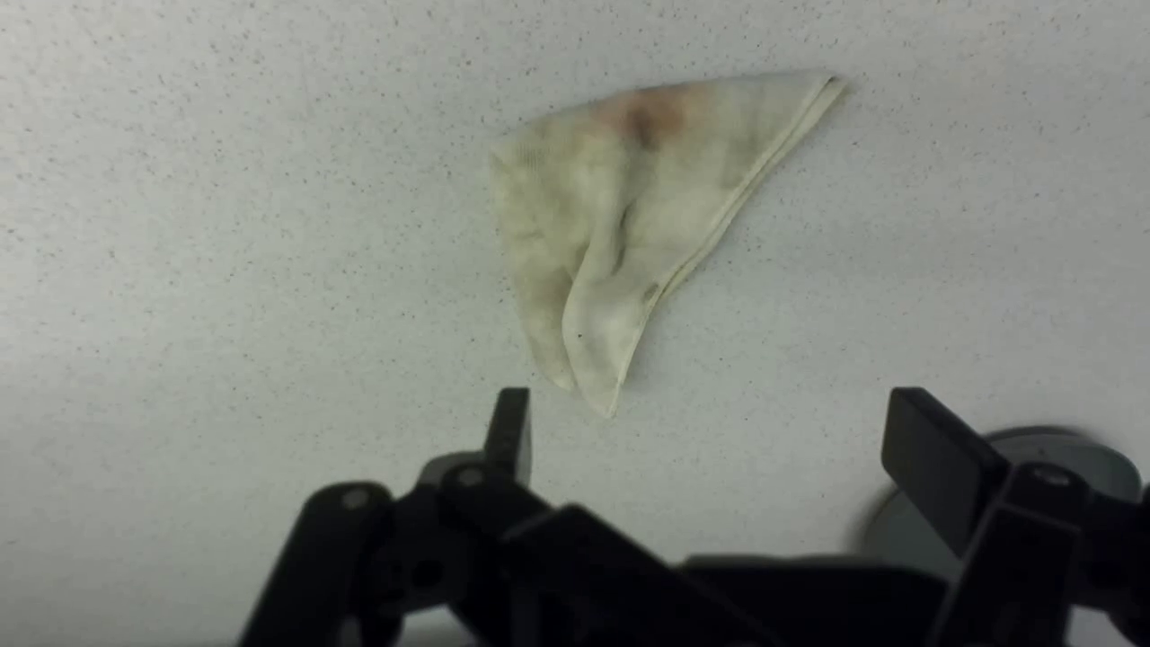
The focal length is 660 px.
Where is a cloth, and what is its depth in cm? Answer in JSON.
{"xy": [629, 173], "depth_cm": 39.1}
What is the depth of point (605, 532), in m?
0.094
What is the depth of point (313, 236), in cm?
39.8
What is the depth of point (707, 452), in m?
0.540
